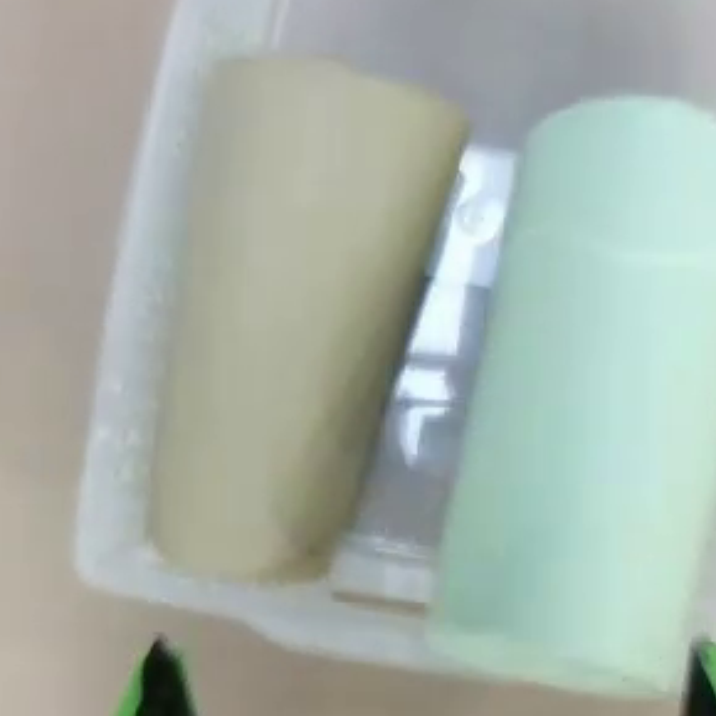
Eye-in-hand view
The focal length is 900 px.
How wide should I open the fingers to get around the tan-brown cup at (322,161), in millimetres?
70 millimetres.
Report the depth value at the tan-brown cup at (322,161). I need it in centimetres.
24.3 centimetres.
